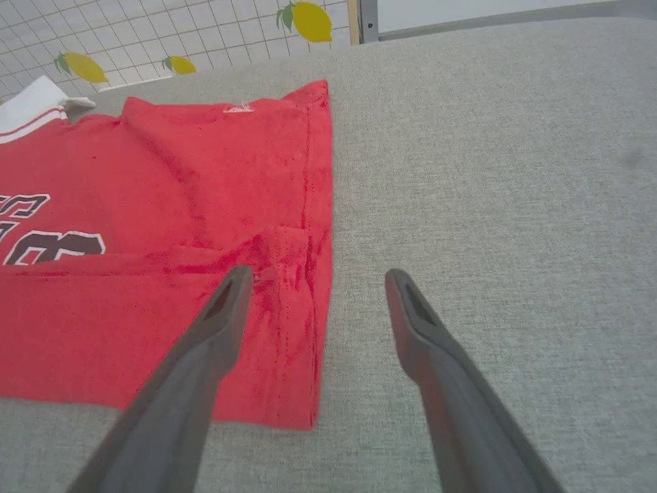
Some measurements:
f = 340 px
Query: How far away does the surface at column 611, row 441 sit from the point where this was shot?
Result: The z-distance from the camera to the surface at column 611, row 441 is 0.129 m.
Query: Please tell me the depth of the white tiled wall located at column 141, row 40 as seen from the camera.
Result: The estimated depth of the white tiled wall located at column 141, row 40 from the camera is 0.768 m.
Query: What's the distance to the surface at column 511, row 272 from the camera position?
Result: The photo places the surface at column 511, row 272 at a depth of 0.167 m.
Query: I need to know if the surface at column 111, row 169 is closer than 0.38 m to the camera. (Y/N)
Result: Y.
